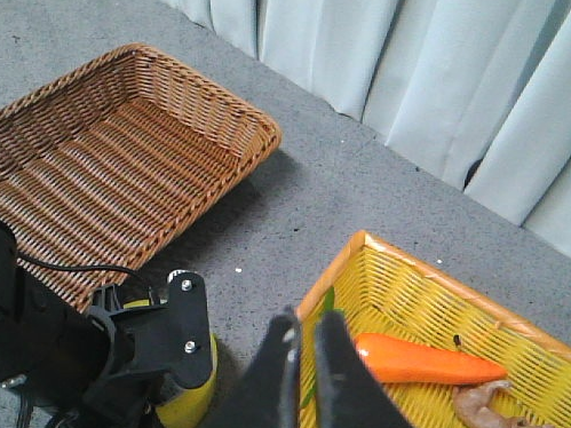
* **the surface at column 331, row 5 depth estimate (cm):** 63.4
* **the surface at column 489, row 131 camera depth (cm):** 59.2
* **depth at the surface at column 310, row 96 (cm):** 75.6
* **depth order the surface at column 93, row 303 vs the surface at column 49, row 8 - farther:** surface at column 49, row 8
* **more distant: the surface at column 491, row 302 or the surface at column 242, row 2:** surface at column 242, row 2
